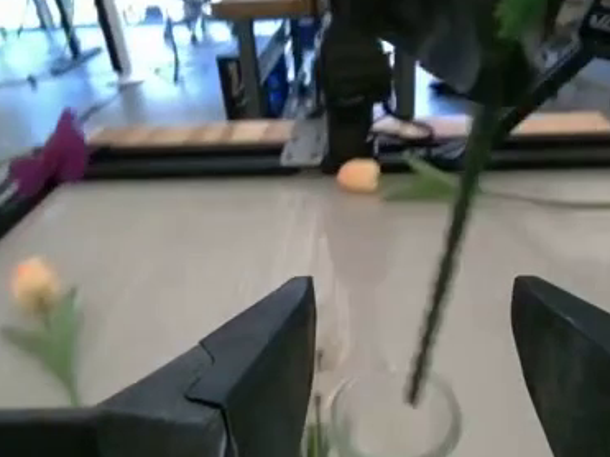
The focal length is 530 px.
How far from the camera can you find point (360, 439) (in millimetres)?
348

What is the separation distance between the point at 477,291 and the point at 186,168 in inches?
15.60

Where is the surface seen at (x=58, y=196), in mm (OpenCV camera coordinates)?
(-296, -40, 680)

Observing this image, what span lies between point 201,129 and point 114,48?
3276 millimetres

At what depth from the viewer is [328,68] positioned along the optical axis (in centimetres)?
56.9

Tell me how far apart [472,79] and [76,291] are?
1.505 feet

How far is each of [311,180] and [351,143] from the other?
0.070 m

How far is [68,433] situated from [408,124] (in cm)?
68.9

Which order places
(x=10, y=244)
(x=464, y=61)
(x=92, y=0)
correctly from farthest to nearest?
(x=92, y=0) → (x=10, y=244) → (x=464, y=61)

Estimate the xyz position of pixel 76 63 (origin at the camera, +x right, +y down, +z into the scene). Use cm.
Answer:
(-170.1, -124.7, 415.8)

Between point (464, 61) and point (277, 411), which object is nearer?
point (277, 411)

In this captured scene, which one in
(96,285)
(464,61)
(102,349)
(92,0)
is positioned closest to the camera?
(464,61)

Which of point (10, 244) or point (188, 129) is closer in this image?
point (10, 244)

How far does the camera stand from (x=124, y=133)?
81.1 centimetres

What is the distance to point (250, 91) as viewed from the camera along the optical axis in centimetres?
203.0

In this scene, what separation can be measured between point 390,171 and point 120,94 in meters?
3.262

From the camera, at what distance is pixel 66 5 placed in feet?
12.853

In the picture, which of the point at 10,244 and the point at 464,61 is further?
the point at 10,244

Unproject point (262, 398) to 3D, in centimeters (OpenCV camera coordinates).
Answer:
(-0.5, 2.3, 7.2)

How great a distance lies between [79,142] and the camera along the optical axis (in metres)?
0.715

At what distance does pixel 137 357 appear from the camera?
0.433 metres

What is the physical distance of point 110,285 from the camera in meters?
0.516

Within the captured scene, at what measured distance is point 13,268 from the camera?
55.6 centimetres
